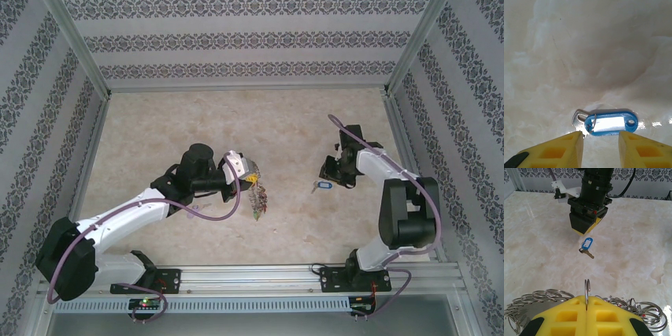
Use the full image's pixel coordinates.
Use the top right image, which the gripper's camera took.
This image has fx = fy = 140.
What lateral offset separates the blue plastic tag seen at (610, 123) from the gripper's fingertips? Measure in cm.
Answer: 0.9 cm right
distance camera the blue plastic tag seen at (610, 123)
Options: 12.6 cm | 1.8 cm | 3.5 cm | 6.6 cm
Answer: 12.6 cm
